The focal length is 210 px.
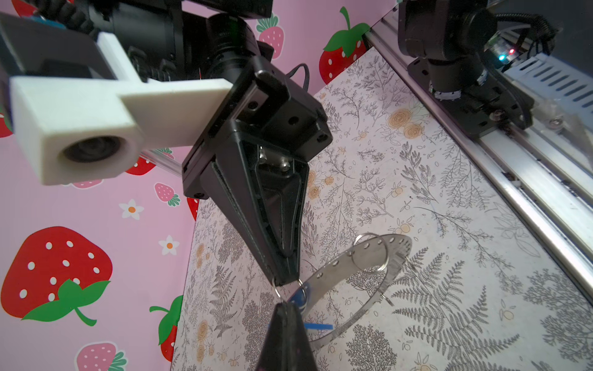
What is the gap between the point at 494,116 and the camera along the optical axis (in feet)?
0.886

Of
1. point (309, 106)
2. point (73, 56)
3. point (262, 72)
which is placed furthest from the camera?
point (309, 106)

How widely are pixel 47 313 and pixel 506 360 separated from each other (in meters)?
0.734

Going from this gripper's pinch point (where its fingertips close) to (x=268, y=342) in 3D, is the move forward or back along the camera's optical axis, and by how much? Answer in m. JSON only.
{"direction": "back", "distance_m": 0.023}

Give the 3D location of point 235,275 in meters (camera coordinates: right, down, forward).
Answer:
(-0.124, 0.177, 0.489)

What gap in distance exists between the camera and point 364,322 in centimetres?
28.4

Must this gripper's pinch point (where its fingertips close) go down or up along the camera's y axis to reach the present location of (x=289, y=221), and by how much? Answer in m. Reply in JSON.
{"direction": "up", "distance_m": 0.035}

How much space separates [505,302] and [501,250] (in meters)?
0.050

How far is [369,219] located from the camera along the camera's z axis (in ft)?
1.105

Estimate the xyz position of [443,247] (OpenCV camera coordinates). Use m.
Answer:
(0.199, 0.062, 0.262)

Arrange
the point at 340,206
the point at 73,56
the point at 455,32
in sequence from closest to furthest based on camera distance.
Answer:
the point at 73,56 → the point at 455,32 → the point at 340,206

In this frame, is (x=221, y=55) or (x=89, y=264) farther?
(x=89, y=264)

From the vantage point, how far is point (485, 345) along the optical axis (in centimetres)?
20.9

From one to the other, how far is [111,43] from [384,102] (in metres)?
0.436

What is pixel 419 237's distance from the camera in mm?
283

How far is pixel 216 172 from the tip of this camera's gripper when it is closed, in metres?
0.082

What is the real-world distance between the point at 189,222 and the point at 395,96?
2.362ft

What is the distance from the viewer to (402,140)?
35.6 centimetres

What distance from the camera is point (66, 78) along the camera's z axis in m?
0.071

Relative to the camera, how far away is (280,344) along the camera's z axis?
0.227ft

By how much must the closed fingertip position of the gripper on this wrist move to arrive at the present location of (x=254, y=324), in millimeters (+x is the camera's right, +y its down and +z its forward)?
(-62, 181, 304)

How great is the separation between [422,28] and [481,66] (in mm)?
115

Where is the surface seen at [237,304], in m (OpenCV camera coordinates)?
(-0.108, 0.220, 0.447)

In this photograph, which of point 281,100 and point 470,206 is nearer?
point 281,100

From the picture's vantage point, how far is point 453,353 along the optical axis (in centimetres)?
22.1

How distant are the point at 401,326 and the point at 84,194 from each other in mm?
755

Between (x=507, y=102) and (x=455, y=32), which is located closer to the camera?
(x=455, y=32)
